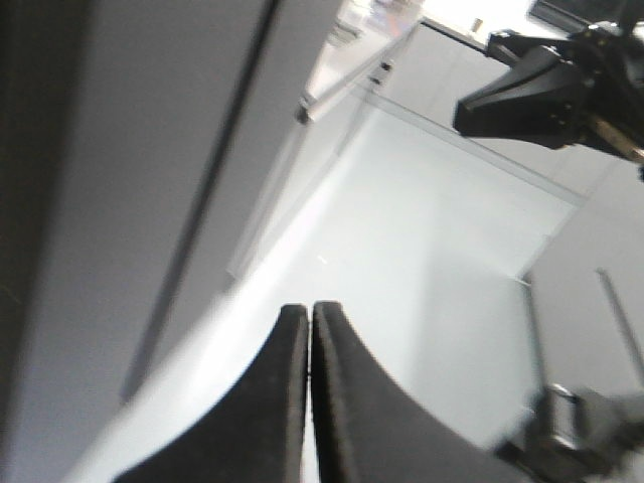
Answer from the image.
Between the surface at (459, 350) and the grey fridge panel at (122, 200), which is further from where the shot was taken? The surface at (459, 350).
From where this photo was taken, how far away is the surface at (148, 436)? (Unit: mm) 1255 mm.
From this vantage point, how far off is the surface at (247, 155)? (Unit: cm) 102.2 cm.
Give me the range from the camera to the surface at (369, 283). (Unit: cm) 205.5 cm.
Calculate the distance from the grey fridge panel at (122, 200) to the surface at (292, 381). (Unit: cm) 56.8 cm.
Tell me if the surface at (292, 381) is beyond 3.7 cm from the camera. Yes.
